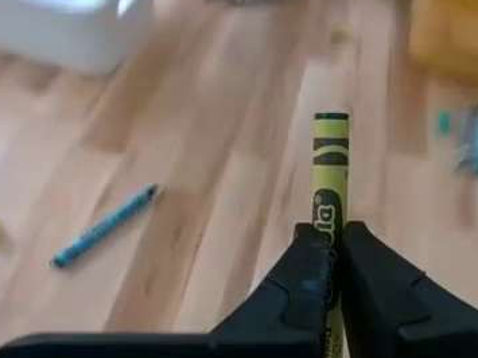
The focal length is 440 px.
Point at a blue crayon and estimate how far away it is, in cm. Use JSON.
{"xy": [62, 260], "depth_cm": 30.7}
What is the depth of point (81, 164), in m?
0.357
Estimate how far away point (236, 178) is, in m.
0.372
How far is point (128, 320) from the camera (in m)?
0.294
